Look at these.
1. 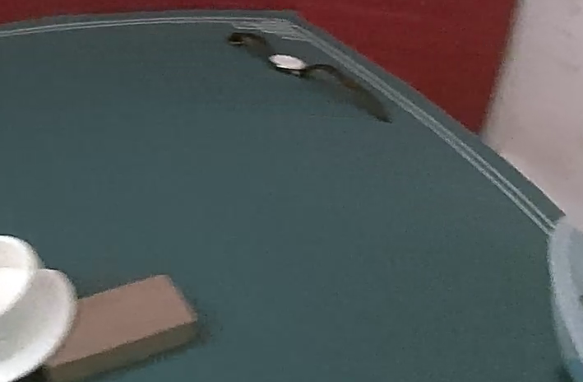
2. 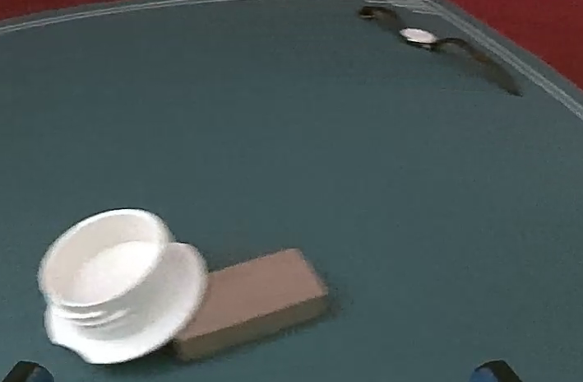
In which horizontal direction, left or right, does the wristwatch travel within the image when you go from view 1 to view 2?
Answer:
Right.
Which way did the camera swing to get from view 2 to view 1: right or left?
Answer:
Right.
